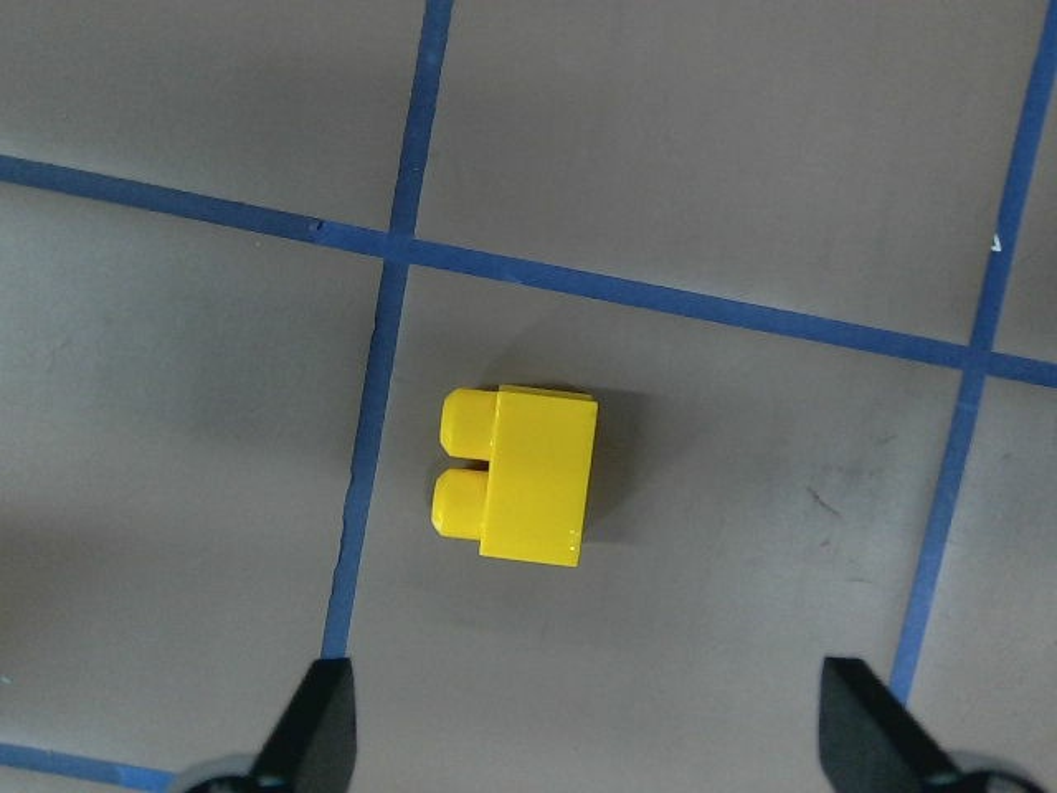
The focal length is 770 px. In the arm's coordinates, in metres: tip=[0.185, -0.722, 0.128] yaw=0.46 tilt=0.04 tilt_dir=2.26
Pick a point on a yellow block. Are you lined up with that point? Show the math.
Yellow block: pixel (522, 504)
Going straight down, the gripper lands at: (572, 529)
Gap right in the picture ≈ -0.018 m
Gap up in the picture ≈ 0.010 m
Picture right, in the arm's axes = (cos(yaw), sin(yaw)) = (cos(0.46), sin(0.46)) = (0.896, 0.444)
Picture up, in the arm's axes = (-sin(yaw), cos(yaw)) = (-0.444, 0.896)
Move = gap right * picture right + gap up * picture up = -0.018 * (0.896, 0.444) + 0.010 * (-0.444, 0.896) = (-0.021, 0.001) m
Target = tip + move = (0.185, -0.722) + (-0.021, 0.001) = (0.164, -0.721) m
Distance to move = sqrt((-0.021)^2 + 0.001^2) = 0.021 m
Lined up (within 0.02 m)? 0.021 >= 0.02, so no
